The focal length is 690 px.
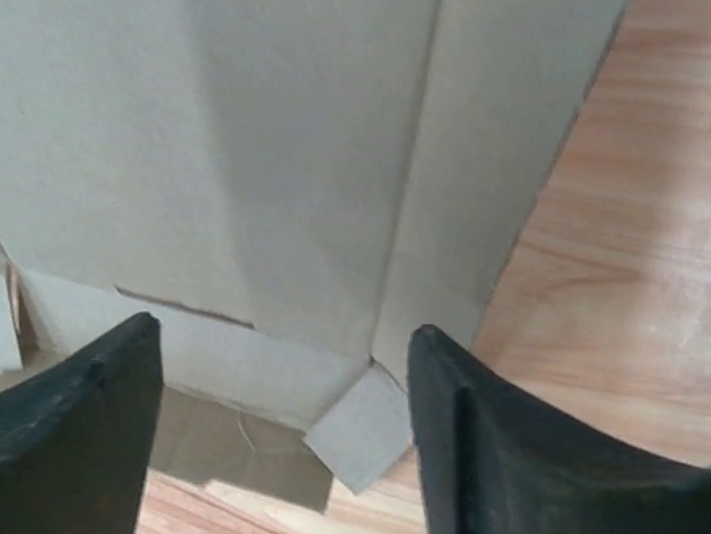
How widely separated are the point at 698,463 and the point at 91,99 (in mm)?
190

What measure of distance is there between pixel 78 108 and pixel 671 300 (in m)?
0.166

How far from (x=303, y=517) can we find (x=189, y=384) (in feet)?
0.208

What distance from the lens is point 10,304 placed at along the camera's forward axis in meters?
0.250

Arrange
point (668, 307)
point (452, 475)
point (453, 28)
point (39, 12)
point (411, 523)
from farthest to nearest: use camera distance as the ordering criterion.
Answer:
1. point (411, 523)
2. point (668, 307)
3. point (39, 12)
4. point (453, 28)
5. point (452, 475)

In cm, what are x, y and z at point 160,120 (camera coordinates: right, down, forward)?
(-4.4, -3.3, 15.2)

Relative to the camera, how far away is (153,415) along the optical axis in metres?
0.134

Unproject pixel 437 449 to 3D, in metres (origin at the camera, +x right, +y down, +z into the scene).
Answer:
(0.011, 0.024, 0.094)

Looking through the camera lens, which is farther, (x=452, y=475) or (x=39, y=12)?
(x=39, y=12)

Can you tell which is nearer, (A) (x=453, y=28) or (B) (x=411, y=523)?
(A) (x=453, y=28)

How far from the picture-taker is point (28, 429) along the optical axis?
0.084 meters

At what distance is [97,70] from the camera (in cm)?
14.5

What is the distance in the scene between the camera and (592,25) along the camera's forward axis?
104 millimetres

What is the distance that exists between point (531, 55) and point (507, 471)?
7.0 centimetres

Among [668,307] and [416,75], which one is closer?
[416,75]

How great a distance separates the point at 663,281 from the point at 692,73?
58 mm

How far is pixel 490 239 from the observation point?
152 mm

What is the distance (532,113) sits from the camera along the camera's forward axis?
0.122 meters

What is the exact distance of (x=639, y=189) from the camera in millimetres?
200

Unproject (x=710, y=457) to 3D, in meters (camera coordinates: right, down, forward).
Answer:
(0.099, 0.053, 0.201)

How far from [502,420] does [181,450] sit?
18.5 centimetres

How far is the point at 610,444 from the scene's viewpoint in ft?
0.275

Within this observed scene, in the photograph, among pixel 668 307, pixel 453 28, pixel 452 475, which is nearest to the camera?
pixel 452 475
